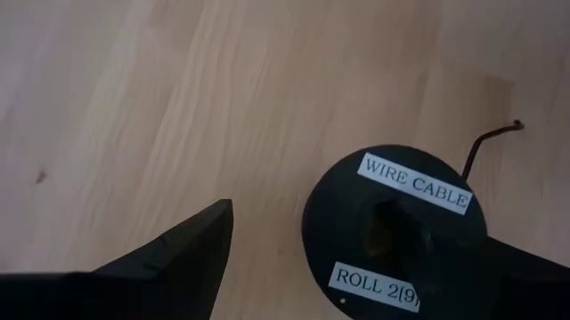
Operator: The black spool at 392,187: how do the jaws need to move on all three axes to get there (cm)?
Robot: right by 2.8, then up by 1.1, then back by 0.0
